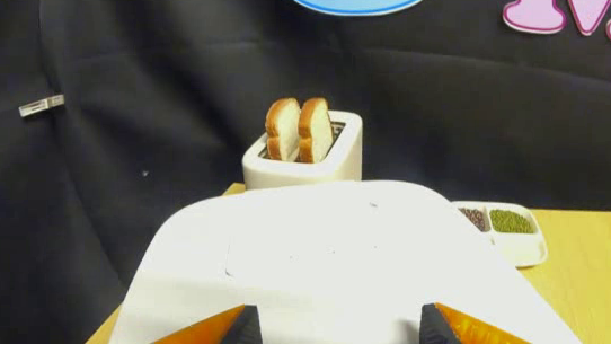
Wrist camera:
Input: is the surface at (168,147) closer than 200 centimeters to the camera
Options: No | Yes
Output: Yes
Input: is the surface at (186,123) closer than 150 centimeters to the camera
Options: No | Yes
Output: Yes
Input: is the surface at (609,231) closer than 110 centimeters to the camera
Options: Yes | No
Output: Yes
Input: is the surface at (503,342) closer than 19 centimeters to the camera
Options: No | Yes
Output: Yes
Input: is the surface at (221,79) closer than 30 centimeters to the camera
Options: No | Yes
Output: No
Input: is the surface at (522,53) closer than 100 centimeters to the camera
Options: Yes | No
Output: Yes
